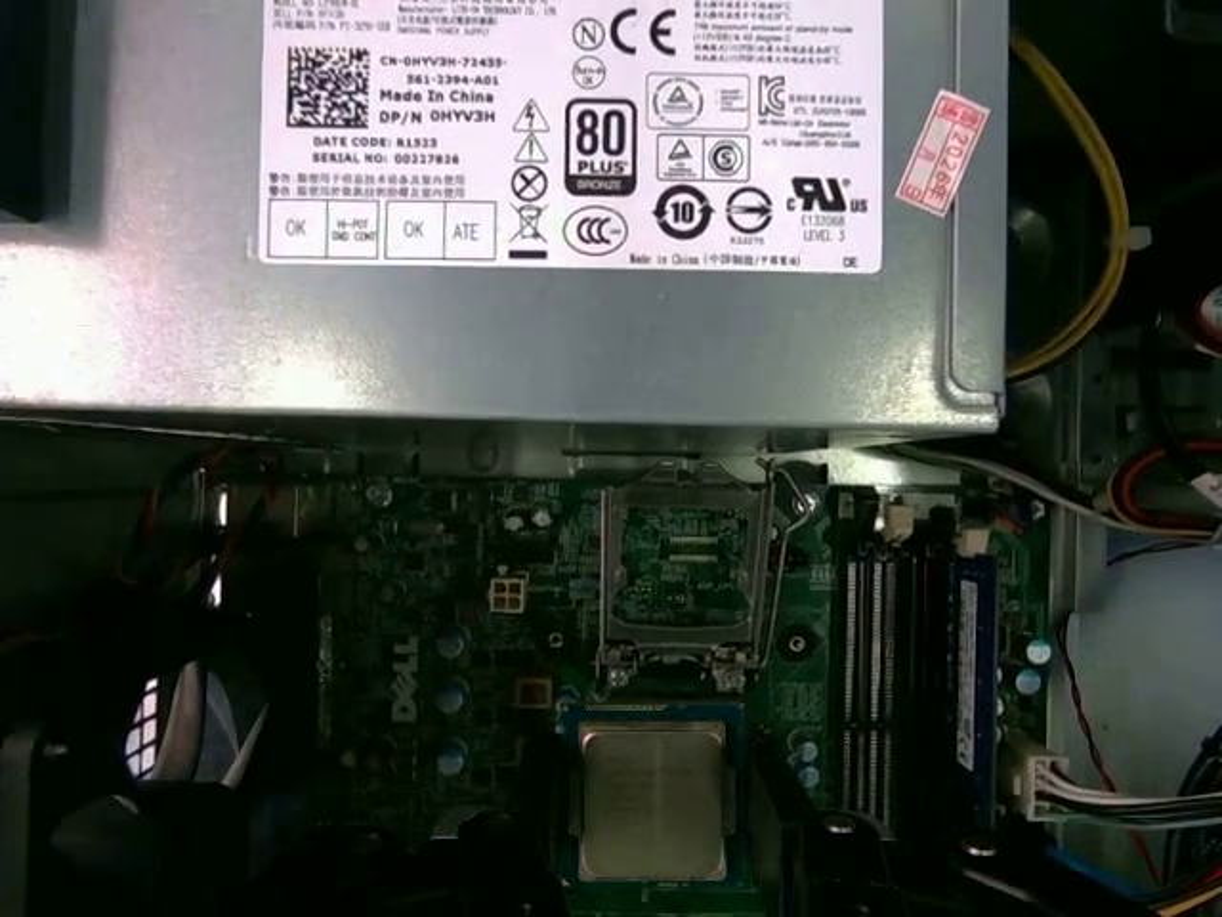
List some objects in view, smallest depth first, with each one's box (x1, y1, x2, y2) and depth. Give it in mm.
1. silver power supply unit: [0, 0, 1008, 436], 94 mm
2. metal CPU socket: [579, 720, 727, 883], 150 mm
3. blue RAM module: [951, 556, 999, 827], 213 mm
4. white cable connector: [999, 730, 1069, 823], 214 mm
5. green computer motherboard: [319, 478, 1048, 913], 230 mm

